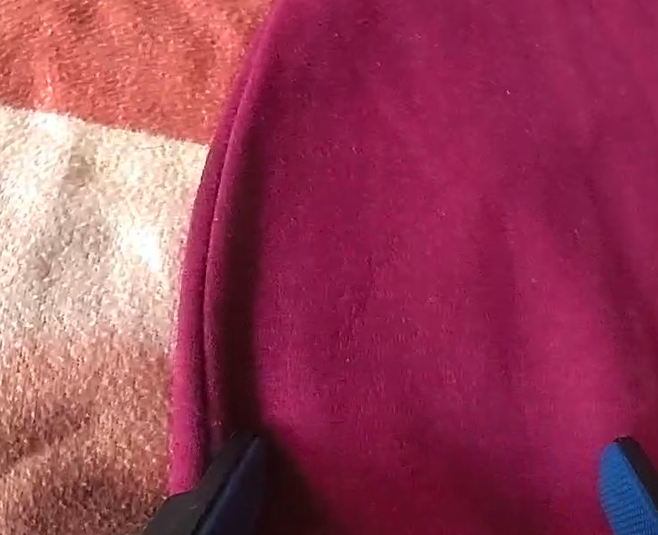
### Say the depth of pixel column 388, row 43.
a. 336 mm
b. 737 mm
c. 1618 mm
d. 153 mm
d. 153 mm

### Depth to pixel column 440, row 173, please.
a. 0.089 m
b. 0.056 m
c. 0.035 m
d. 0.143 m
d. 0.143 m

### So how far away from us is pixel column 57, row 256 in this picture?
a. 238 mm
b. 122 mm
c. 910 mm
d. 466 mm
b. 122 mm

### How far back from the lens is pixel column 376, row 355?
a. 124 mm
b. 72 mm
a. 124 mm

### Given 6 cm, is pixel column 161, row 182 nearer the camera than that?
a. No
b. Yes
a. No

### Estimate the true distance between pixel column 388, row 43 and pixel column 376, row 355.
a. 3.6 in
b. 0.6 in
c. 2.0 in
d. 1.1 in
a. 3.6 in

